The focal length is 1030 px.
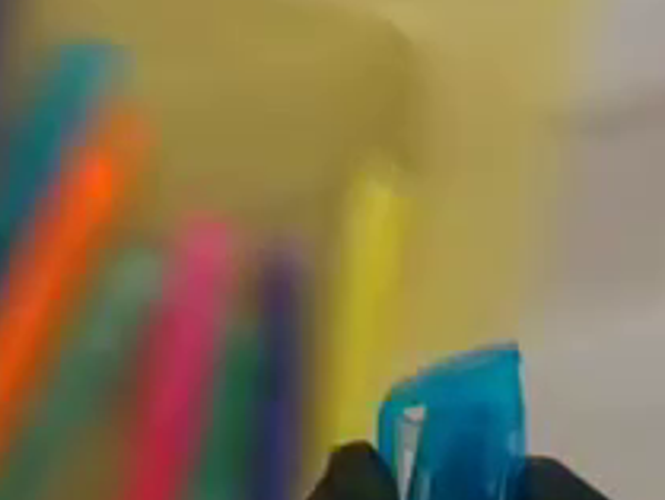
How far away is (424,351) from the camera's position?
24.4 cm

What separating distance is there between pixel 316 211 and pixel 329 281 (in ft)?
0.055

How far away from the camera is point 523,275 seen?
25.2 cm

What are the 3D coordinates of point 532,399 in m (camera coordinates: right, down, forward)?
(0.049, 0.037, 0.248)

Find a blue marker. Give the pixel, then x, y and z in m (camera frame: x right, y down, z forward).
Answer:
(456, 457), at (0.013, 0.021, 0.103)

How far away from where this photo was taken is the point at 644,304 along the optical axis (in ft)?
0.844

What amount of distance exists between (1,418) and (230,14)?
10.5 cm

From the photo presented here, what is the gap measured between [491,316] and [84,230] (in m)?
0.097

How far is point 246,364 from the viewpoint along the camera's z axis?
234mm

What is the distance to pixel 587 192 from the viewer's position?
0.258 meters

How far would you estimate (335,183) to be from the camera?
0.245m

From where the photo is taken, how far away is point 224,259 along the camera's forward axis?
0.236m

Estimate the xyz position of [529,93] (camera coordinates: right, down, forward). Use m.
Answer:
(0.049, -0.038, 0.259)

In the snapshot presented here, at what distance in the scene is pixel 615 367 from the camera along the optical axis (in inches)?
9.97

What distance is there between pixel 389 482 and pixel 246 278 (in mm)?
144
